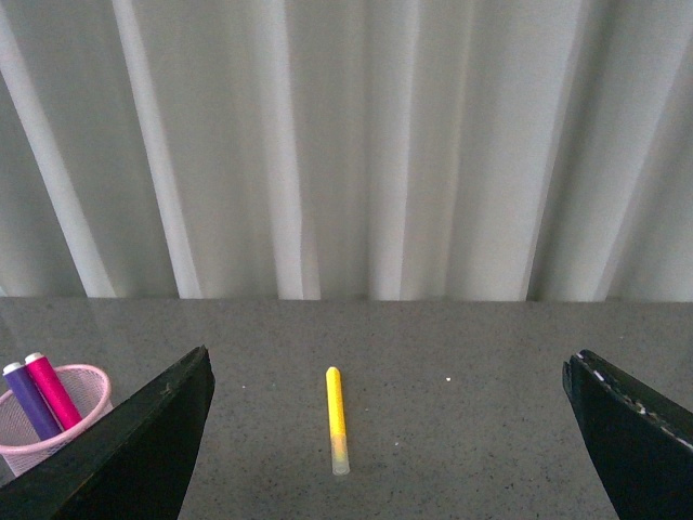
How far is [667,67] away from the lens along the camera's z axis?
18.86 inches

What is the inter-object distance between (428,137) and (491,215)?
0.484ft

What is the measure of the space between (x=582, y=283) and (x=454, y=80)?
356 mm

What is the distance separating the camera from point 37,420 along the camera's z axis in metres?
0.350

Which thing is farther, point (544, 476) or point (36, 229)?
point (36, 229)

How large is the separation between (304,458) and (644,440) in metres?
0.382

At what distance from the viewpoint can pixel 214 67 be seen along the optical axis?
52.3 centimetres

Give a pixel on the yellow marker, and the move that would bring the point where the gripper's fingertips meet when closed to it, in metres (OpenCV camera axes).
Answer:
(337, 420), offset (-0.017, 0.133, 0.331)

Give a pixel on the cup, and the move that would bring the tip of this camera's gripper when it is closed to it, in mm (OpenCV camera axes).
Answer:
(76,391), offset (-254, 93, 289)

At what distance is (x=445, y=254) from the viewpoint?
2.152 ft

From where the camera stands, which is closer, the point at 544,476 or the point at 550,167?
the point at 544,476

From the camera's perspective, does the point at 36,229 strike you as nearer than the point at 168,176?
No

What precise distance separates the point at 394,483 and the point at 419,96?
0.417 m

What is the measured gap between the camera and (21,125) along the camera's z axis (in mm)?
558

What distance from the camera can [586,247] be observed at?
61.8 centimetres

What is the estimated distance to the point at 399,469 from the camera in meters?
0.401

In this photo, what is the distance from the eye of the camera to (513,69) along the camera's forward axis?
0.507m

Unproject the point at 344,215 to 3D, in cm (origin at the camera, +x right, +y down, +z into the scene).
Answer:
(-0.3, -7.2, 62.0)

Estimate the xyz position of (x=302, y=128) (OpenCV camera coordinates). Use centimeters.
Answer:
(-5.3, -16.6, 52.2)
